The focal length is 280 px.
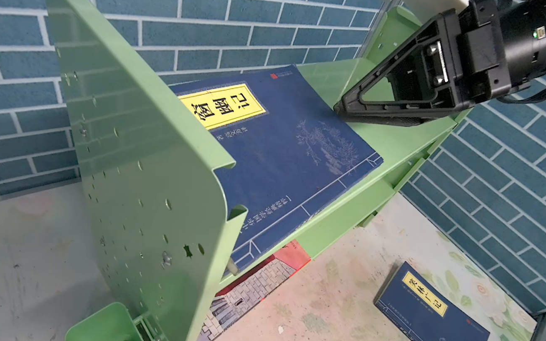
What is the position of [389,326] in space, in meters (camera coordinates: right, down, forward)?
(0.213, 0.268, 0.501)

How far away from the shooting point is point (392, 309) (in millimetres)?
514

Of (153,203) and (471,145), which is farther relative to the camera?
(471,145)

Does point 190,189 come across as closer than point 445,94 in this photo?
Yes

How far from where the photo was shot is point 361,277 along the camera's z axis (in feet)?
1.836

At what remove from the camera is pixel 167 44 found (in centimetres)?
49.0

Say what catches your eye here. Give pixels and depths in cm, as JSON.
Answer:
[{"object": "shelf", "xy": [139, 153], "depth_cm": 15.3}]

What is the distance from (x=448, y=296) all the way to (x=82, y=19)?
0.732 m

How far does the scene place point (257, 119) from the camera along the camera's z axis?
230 millimetres

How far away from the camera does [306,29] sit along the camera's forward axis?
679 mm

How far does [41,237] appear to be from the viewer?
16.03 inches

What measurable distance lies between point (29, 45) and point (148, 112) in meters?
0.374

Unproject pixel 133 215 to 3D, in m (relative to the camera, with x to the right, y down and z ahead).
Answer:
(-0.102, 0.032, 0.195)

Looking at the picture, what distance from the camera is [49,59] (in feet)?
1.283

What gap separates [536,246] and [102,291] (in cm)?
90.0

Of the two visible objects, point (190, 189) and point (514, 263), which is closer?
point (190, 189)

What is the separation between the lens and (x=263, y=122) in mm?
230

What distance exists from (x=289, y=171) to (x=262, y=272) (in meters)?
0.179
